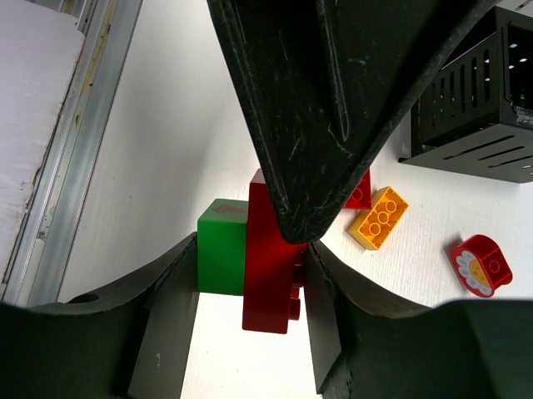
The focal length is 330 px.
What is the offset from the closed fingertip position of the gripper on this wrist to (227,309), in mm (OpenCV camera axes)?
(-31, 83, 160)

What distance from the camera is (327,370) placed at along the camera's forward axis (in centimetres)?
8.9

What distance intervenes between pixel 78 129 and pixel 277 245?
282 mm

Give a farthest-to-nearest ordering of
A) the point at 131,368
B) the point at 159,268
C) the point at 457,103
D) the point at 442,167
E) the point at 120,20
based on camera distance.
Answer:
the point at 442,167 > the point at 120,20 > the point at 457,103 > the point at 159,268 > the point at 131,368

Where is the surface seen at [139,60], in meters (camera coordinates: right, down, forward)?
(-0.127, -0.144, 0.322)

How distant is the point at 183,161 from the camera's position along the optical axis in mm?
319

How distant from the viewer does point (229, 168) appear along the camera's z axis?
1.081ft

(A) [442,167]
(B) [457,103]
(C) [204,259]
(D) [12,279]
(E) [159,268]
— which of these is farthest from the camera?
(A) [442,167]

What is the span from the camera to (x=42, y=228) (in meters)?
0.296

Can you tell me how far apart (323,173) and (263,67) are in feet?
0.112

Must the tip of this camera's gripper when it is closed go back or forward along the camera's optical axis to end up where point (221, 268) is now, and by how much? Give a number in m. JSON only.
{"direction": "back", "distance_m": 0.020}

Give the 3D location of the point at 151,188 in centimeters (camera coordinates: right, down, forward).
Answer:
(-10.9, -1.4, 30.7)

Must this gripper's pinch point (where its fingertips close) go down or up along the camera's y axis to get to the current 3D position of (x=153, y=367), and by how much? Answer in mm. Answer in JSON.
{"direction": "down", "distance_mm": 25}

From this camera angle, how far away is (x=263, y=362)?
0.311 metres

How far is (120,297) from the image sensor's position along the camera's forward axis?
2.97 inches

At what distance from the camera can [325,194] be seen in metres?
0.098

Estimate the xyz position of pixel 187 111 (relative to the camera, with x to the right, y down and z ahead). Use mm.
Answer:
(-79, -93, 327)

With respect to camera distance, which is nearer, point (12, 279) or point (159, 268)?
point (159, 268)

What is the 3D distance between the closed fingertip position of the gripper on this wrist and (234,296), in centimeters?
18.1

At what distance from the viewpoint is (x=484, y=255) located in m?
0.345

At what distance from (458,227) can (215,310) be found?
0.302m

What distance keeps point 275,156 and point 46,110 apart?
287 mm

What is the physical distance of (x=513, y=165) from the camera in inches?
13.98

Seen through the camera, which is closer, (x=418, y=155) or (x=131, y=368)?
(x=131, y=368)

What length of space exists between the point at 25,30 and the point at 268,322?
34.2cm

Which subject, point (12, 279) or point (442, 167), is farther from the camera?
point (442, 167)
